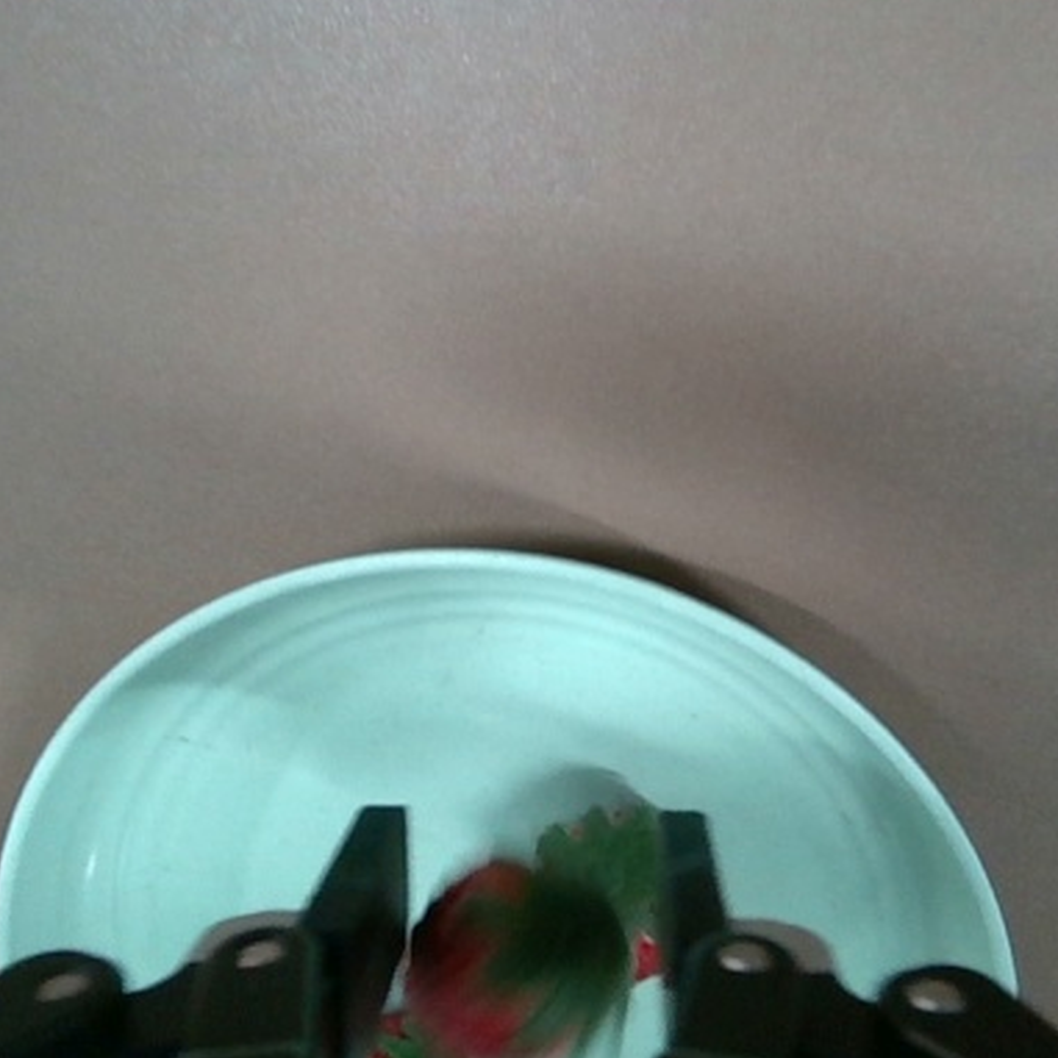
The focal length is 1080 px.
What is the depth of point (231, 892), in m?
0.230
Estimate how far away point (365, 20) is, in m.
0.185
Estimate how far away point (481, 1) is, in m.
0.182
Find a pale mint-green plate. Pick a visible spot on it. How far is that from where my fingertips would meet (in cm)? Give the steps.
Where the fingertips would meet: pixel (529, 910), depth ≈ 16.4 cm
Pale mint-green plate: pixel (437, 684), depth ≈ 21.3 cm
Ahead = object depth − fingertip depth = 21.3 − 16.4 = 4.9 cm
Right of the fingertips ≈ -2.1 cm
Down from the fingertips ≈ -2.7 cm
Distance = √(ahead² + right² + down²) = √(4.9² + (-2.1)² + (-2.7)²) = 6.0 cm
